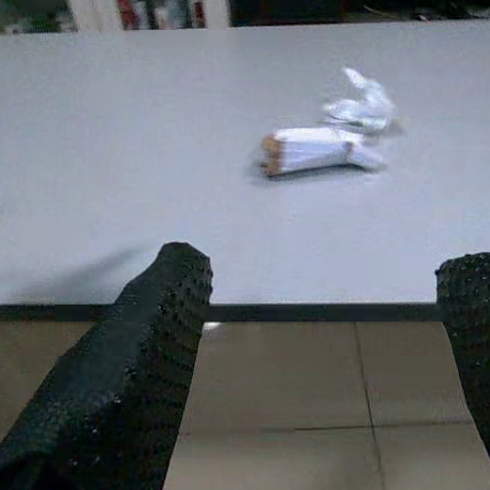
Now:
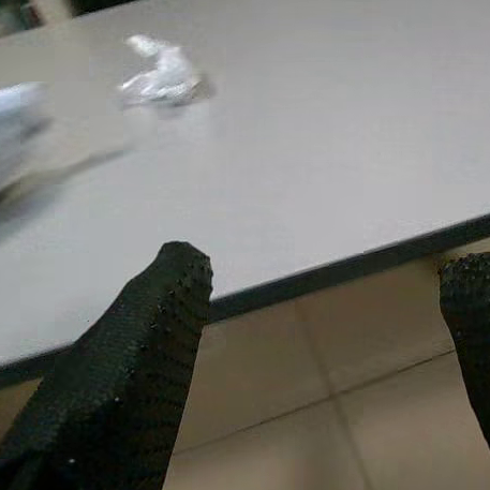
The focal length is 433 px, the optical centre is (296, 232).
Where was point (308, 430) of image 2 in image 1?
[341, 450]
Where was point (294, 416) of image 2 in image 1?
[331, 433]
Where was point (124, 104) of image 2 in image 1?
[320, 120]
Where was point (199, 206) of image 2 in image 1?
[416, 231]
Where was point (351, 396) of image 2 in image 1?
[390, 431]
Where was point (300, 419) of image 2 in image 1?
[336, 438]
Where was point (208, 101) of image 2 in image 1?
[403, 140]
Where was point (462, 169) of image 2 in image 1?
out of view
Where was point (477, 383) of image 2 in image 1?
on the gripper
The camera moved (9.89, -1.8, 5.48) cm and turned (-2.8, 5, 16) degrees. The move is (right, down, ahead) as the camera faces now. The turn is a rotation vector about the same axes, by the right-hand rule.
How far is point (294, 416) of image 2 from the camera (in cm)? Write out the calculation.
Match in image 1: (331, 433)
Lens distortion: small
Without the rotation = (331, 433) rotated by (2.8, -5, -16) degrees = (343, 395)
Parallax in x = 343 - 294 = 49 px
Pixels from centre = 343 - 296 = 47 px
Depth = (focal length * move right - pixels from centre * move ahead) / parallax = (433 * 9.89 - 47 * 5.48) / 49 = (4282.37 - 257.56) / 49 = 4024.81 / 49 = 82.1 cm
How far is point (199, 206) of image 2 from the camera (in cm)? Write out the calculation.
Match in image 1: (416, 231)
Lens distortion: small
Without the rotation = (416, 231) rotated by (2.8, -5, -16) degrees = (369, 183)
Parallax in x = 369 - 199 = 170 px
Pixels from centre = 369 - 296 = 73 px
Depth = (focal length * move right - pixels from centre * move ahead) / parallax = (433 * 9.89 - 73 * 5.48) / 170 = (4282.37 - 400.04) / 170 = 3882.33 / 170 = 22.8 cm
